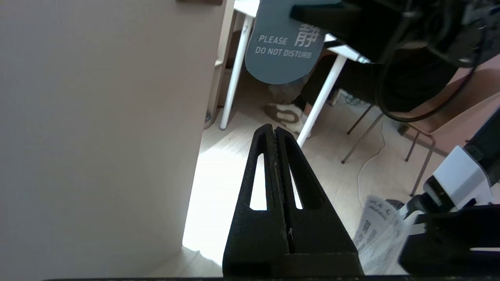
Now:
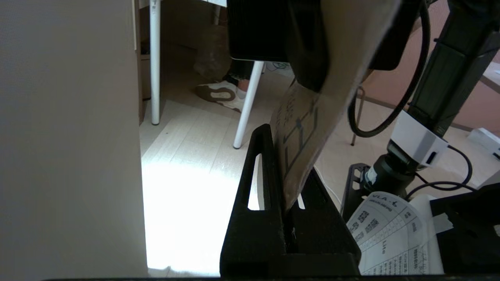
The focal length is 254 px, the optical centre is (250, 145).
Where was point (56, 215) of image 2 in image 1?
[135, 156]
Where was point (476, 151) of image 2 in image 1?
out of view
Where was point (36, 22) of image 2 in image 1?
[162, 27]
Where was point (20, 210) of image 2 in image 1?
[118, 142]
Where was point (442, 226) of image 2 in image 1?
[416, 231]
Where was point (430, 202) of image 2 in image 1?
[418, 215]
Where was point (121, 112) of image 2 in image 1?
[195, 97]
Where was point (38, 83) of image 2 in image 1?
[151, 63]
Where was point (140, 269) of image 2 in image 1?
[176, 238]
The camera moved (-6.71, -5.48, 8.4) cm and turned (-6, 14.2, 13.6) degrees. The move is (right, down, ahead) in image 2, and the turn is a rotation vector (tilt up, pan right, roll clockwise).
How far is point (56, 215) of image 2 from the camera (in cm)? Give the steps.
Match in image 1: (135, 156)
Lens distortion: small
With the camera's turn undone = (135, 156) rotated by (6, -14.2, -13.6) degrees = (53, 168)
Shift in y = 168 - 215 = -47 px
Pixels from centre = 168 - 145 = 23 px
Depth = (focal length · move down - pixels from centre · move ahead) / shift = (254 · (-5.48) - 23 · 8.4) / (-47) = (-1391.92 - 193.2) / (-47) = -1585.12 / (-47) = 33.7 cm
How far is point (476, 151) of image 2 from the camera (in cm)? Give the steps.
Match in image 1: out of view, so can't triangulate
Estimated depth ≈ 222.5 cm
